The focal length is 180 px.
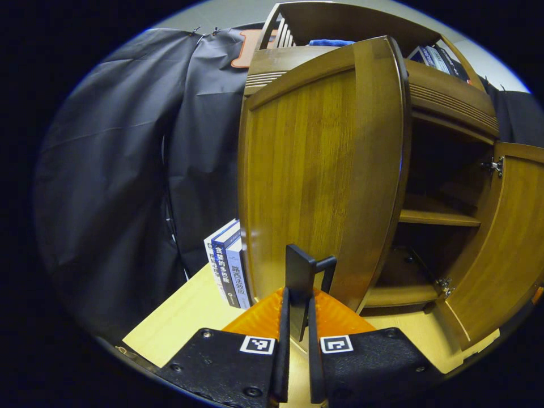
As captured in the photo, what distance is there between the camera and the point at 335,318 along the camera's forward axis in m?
0.08

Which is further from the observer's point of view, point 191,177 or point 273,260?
point 191,177

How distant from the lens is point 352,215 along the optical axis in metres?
0.10

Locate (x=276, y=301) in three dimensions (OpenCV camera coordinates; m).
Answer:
(0.001, 0.077, 0.111)

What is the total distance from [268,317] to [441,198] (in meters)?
0.58

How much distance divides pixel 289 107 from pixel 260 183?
0.12 metres

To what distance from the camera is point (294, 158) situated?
17.4cm

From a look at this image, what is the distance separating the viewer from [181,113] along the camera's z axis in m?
0.55

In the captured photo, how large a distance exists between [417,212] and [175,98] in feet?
2.72

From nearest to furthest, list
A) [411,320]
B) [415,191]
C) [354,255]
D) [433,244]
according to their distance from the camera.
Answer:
[354,255]
[411,320]
[433,244]
[415,191]

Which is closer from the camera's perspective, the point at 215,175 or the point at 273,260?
the point at 273,260

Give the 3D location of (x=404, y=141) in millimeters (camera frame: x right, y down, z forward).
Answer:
(67, -38, 70)

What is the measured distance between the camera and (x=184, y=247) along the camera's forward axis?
2.272ft

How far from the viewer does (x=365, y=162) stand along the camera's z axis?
91 millimetres

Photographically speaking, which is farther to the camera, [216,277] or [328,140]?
[216,277]

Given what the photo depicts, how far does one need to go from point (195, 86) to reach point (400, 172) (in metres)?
0.80

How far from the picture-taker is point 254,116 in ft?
0.83

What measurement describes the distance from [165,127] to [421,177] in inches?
35.76

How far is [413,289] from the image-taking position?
13.09 inches

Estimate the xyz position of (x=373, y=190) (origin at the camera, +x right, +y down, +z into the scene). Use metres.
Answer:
(0.057, -0.009, 0.090)

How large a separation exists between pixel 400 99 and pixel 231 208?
0.71 meters

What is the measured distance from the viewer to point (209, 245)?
16.18 inches

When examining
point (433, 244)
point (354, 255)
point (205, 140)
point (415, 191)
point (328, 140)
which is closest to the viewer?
point (354, 255)
